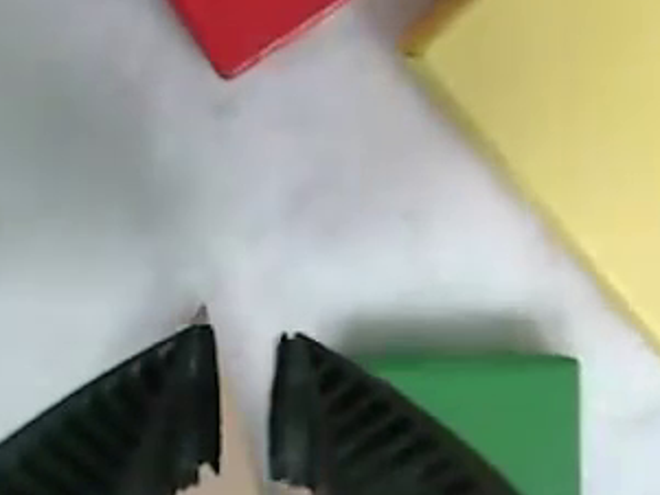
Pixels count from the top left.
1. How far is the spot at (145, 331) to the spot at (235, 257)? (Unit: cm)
About 1.7 centimetres.
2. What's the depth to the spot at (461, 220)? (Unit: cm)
14.7 centimetres, roughly.
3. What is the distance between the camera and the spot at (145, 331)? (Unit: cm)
The camera is 14.2 centimetres from the spot at (145, 331).
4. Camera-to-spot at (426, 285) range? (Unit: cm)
That's 14.9 centimetres.
